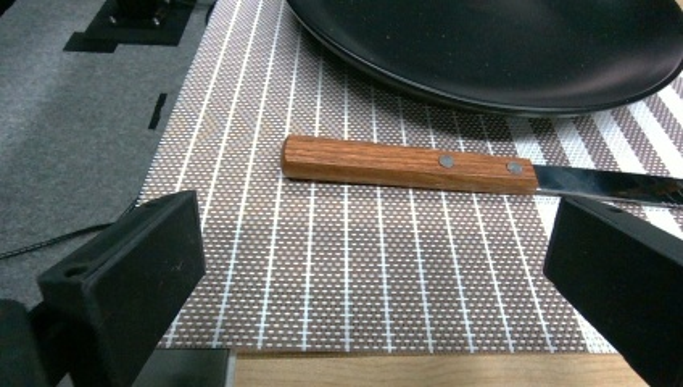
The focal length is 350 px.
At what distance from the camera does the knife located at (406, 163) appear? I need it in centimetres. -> About 13.0 centimetres.
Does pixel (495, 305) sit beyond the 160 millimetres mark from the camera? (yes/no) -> No.
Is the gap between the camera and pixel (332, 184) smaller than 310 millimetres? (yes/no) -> Yes.
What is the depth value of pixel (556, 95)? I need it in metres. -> About 0.158 metres.
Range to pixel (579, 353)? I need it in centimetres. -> About 10.7 centimetres.
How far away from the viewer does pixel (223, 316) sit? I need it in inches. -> About 4.2 inches.
